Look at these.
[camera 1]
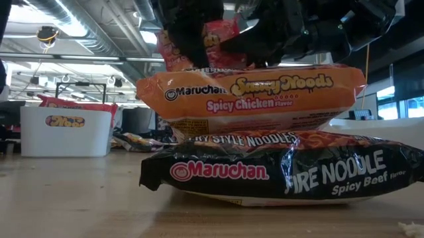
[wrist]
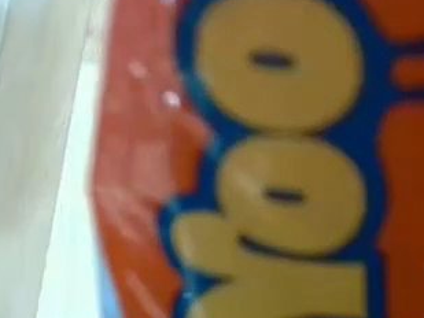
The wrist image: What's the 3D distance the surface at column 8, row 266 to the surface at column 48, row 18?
The actual distance between the surface at column 8, row 266 and the surface at column 48, row 18 is close to 0.142 m.

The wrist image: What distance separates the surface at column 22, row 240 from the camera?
Relative to the camera, the surface at column 22, row 240 sits at a depth of 0.262 m.

